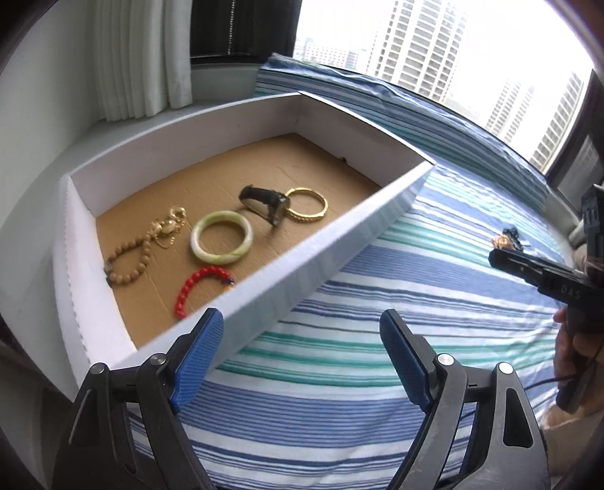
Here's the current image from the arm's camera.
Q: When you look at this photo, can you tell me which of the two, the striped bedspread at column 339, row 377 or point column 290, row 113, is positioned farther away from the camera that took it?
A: point column 290, row 113
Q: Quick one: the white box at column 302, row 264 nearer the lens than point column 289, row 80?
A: yes
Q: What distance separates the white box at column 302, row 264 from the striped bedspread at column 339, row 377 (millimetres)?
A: about 131 millimetres
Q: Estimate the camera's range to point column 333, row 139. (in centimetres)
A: about 42 centimetres
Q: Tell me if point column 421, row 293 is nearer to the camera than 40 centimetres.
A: yes
